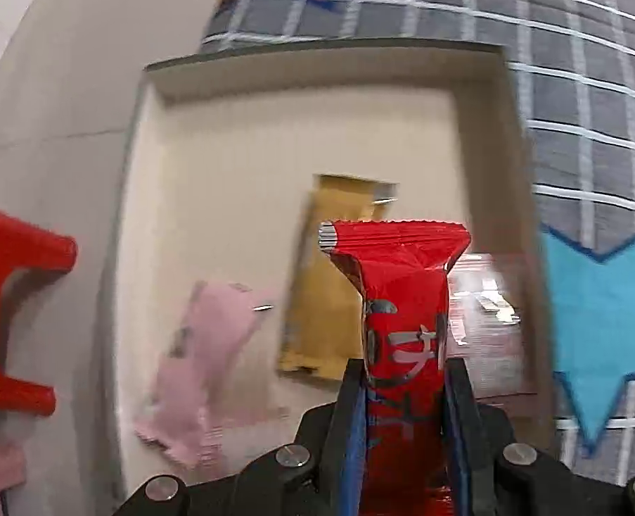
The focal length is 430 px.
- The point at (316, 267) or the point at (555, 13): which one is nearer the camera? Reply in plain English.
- The point at (316, 267) is the nearer one.
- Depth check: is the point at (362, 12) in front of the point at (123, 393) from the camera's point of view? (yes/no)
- No
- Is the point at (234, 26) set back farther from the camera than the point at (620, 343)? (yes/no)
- Yes
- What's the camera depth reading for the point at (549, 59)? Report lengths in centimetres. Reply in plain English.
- That's 23.6cm.
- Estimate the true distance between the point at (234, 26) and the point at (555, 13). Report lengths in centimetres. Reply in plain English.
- Straight line: 23.0cm.
